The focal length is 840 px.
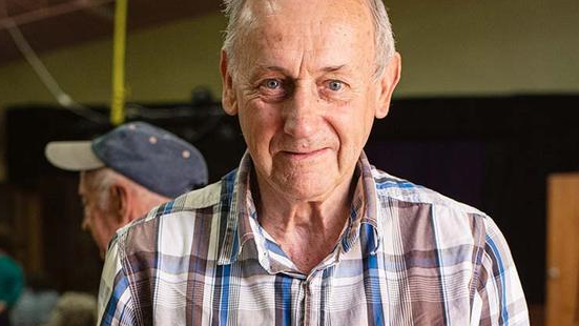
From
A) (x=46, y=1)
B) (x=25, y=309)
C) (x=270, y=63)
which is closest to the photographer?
(x=270, y=63)

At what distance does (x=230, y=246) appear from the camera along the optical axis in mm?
1288

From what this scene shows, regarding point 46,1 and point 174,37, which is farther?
point 174,37

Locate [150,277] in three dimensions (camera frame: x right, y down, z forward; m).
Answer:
(-0.21, 0.17, 1.28)

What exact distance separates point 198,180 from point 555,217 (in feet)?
12.8

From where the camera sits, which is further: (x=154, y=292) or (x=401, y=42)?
(x=401, y=42)

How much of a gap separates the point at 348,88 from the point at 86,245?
25.0 ft

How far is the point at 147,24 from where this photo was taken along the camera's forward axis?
27.2ft

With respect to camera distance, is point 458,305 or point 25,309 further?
point 25,309

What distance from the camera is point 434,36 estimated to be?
7.88m

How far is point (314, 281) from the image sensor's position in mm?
1247

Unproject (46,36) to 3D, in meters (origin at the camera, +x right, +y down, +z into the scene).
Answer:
(-2.27, -1.19, 7.87)

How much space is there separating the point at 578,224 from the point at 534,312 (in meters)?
2.20

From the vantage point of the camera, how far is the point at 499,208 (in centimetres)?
757

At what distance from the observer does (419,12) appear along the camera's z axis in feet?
26.0

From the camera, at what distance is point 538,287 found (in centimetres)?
743

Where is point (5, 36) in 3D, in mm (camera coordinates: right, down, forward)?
(-2551, -1139, 7556)

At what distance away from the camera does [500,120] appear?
24.6ft

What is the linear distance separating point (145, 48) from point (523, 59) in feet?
12.1

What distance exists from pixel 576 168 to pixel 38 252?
5.27 metres

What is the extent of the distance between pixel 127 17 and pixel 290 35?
6.93m

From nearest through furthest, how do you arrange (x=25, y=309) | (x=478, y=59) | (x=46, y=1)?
(x=25, y=309)
(x=46, y=1)
(x=478, y=59)
